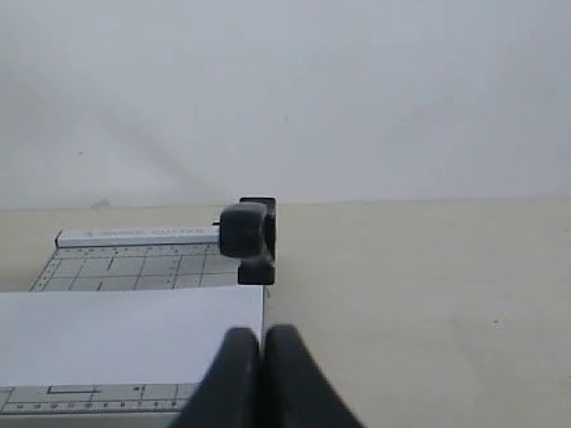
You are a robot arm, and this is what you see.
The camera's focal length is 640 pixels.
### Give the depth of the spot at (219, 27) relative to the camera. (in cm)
approximately 61.5 centimetres

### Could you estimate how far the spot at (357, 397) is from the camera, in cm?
approximately 42.9 centimetres

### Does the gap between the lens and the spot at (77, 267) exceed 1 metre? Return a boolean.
false

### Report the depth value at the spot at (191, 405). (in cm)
approximately 8.8 centimetres

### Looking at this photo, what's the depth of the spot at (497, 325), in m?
approximately 0.493 metres

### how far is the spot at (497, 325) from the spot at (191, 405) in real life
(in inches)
approximately 17.5 inches

